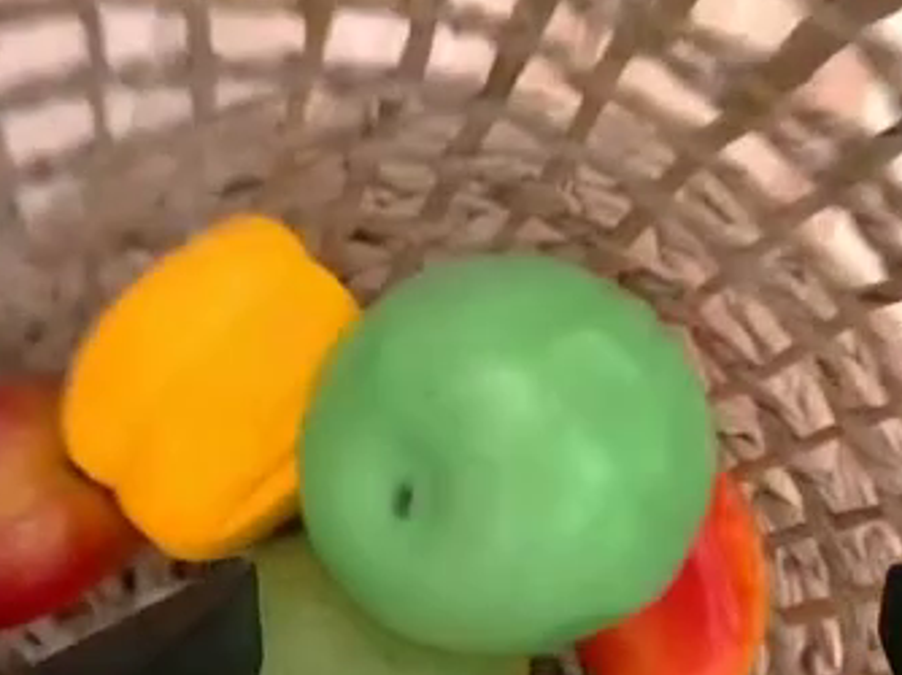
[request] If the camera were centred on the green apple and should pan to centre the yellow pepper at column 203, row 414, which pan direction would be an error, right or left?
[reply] right
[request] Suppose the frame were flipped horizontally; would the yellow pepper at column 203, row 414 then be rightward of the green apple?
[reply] yes
